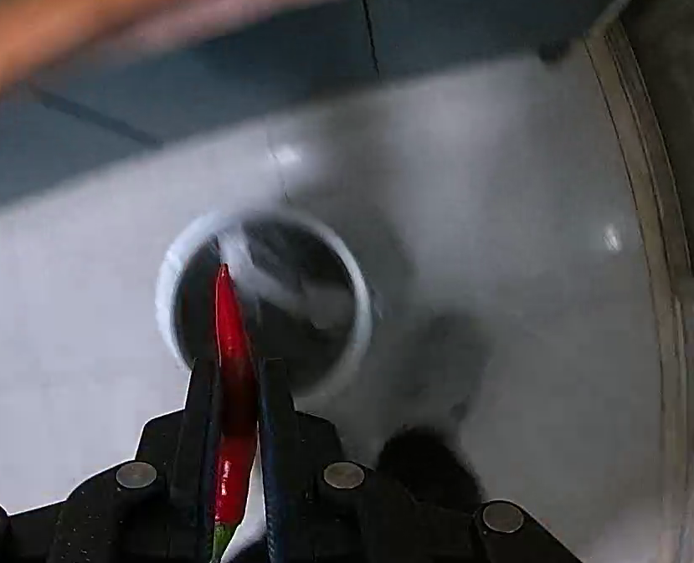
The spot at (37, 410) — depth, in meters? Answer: 0.873m
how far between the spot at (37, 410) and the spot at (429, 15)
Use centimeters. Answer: 96.6cm
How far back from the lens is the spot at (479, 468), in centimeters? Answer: 79.7cm
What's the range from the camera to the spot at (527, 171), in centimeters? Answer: 76.5cm
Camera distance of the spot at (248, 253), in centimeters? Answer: 63.5cm
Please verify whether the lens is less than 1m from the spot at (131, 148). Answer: Yes
